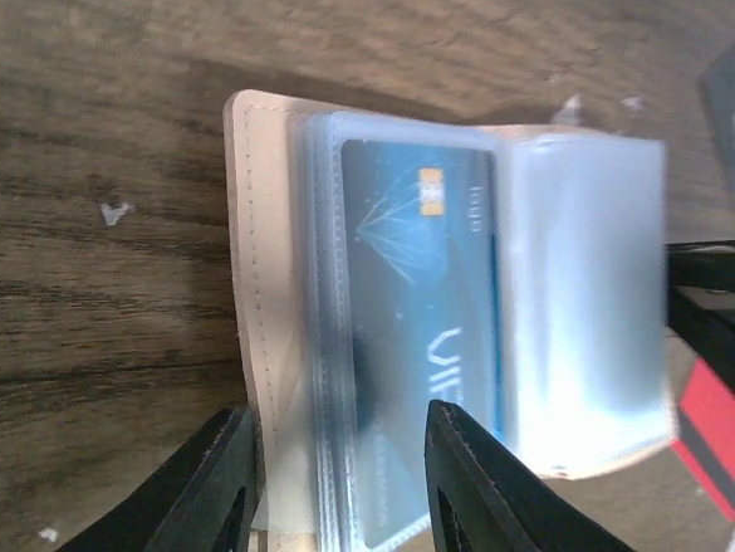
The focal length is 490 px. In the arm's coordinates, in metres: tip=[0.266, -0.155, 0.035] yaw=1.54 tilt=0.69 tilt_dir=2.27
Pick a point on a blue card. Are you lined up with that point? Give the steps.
Blue card: pixel (415, 327)
Going straight down, the gripper lands at: (319, 421)
Gap right in the picture ≈ 0.023 m
Gap up in the picture ≈ 0.018 m
Picture right, in the arm's axes = (cos(yaw), sin(yaw)) = (cos(1.54), sin(1.54)) = (0.031, 1.000)
Picture up, in the arm's axes = (-sin(yaw), cos(yaw)) = (-1.000, 0.031)
Move = gap right × picture right + gap up × picture up = 0.023 × (0.031, 1.000) + 0.018 × (-1.000, 0.031) = (-0.017, 0.024) m
Goal = tip + move = (0.266, -0.155) + (-0.017, 0.024) = (0.249, -0.131) m
Distance to move = √((-0.017)² + 0.024²) = 0.029 m
Lined up (within 0.02 m)? 0.029 ≥ 0.02, so no
